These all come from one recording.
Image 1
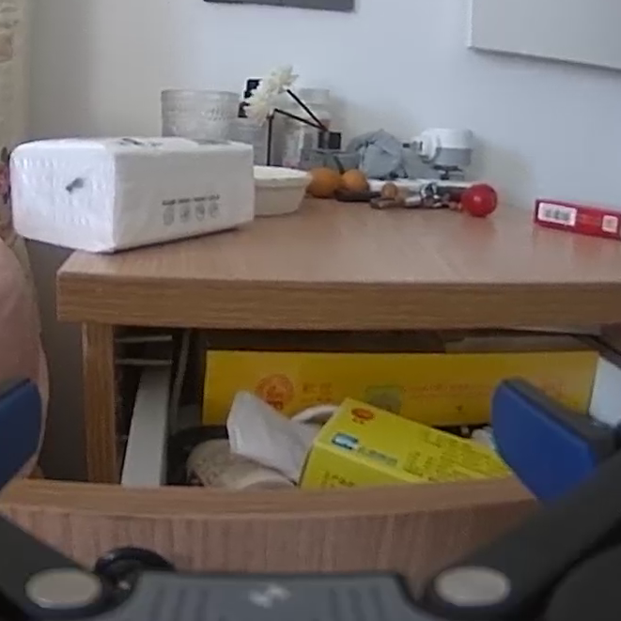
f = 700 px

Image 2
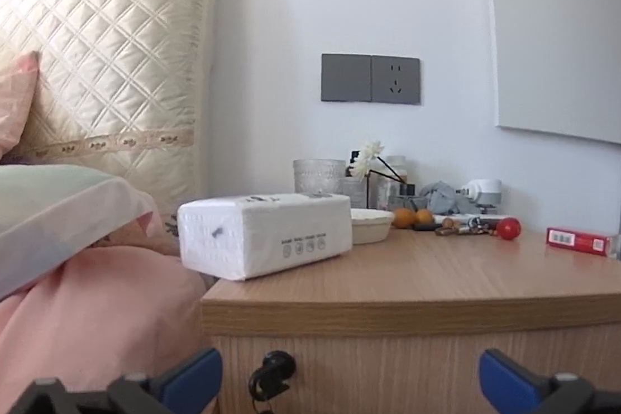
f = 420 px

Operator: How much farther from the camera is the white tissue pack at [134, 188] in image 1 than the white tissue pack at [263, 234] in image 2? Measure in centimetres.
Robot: 6.6
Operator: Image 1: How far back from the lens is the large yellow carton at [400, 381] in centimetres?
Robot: 40.7
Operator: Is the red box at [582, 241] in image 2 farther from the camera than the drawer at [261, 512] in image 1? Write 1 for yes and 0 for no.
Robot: 1
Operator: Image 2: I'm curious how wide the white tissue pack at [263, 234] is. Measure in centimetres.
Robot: 5.8
